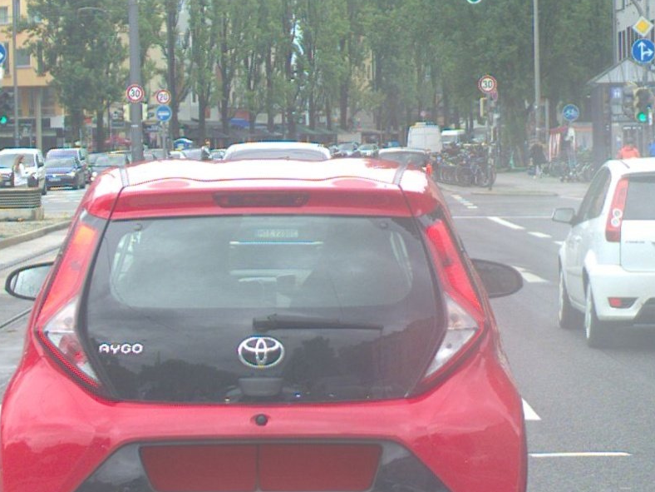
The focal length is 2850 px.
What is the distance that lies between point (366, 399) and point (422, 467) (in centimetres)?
25

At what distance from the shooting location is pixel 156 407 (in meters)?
8.20

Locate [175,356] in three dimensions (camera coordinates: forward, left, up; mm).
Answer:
(8153, 434, -314)

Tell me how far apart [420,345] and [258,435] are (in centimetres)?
55

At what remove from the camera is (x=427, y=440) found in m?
8.15

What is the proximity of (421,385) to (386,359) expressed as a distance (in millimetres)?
125

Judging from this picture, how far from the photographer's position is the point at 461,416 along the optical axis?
820 centimetres

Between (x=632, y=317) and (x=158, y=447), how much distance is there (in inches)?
517

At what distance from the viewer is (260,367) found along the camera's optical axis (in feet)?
26.7

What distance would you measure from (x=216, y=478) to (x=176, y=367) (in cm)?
33

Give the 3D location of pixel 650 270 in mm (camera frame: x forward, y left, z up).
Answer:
(20933, -2376, -181)

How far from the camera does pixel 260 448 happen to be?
8160mm

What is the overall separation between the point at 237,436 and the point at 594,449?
647cm

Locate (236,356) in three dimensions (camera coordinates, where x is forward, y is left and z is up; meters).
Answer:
(8.12, 0.26, -0.31)

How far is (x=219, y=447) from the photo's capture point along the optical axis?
814cm

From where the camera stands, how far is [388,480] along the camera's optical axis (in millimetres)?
8238

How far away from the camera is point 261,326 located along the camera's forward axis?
8.16m

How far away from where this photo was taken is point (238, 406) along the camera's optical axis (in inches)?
320
